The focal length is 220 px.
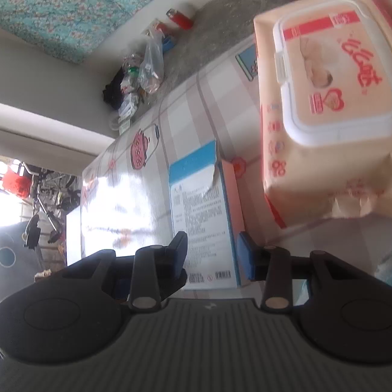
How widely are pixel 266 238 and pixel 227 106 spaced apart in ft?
0.454

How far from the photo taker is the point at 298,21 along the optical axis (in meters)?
0.110

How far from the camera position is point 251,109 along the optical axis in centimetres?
20.1

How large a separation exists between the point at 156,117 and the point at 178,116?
0.182 ft

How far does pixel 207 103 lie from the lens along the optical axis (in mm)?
245

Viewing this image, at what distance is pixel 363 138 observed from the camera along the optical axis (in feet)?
0.269

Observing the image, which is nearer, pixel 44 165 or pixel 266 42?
pixel 266 42

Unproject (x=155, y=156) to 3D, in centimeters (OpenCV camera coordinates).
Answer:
(-5.6, -5.4, 30.2)

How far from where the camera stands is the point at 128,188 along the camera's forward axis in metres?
0.343

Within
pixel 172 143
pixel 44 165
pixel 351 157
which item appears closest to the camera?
pixel 351 157

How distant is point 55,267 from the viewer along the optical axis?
2326mm

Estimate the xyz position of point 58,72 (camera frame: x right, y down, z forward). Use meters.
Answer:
(-1.097, -0.941, 1.339)

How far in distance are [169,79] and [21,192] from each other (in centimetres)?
186.1

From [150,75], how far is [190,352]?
1525 mm

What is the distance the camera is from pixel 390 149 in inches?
2.86

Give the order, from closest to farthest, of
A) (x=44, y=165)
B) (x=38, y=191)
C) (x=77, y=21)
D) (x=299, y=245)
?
1. (x=299, y=245)
2. (x=77, y=21)
3. (x=44, y=165)
4. (x=38, y=191)

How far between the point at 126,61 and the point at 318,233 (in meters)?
1.745

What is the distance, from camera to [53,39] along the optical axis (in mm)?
1149

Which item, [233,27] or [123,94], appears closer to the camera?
[233,27]

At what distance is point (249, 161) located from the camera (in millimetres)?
196

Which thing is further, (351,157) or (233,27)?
(233,27)

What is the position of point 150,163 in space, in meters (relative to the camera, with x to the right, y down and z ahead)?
(-0.063, -0.044, 0.307)

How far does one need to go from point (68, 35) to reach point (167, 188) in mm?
1723
